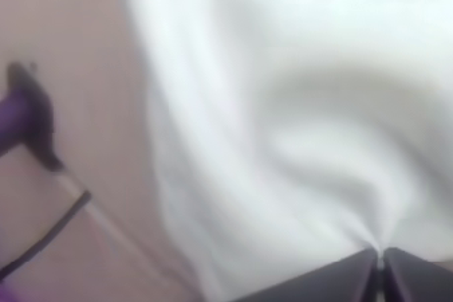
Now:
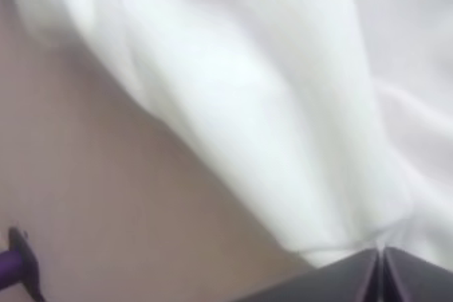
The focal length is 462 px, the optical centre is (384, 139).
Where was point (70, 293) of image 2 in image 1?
[104, 137]
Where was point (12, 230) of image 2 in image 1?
[13, 66]
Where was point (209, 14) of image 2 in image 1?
out of view
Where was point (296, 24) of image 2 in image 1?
out of view
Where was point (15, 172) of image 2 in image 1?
out of view
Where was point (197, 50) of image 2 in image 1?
out of view
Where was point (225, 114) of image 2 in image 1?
out of view
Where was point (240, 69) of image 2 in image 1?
out of view
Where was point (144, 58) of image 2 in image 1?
out of view
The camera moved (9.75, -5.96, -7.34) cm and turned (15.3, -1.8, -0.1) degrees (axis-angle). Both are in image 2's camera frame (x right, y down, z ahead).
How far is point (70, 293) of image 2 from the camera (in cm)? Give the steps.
Match in image 1: (104, 137)
Lens distortion: too large to triangulate
Estimated depth ≈ 25.5 cm
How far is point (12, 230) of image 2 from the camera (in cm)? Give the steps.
Match in image 1: (13, 66)
Lens distortion: too large to triangulate
Estimated depth ≈ 27.5 cm
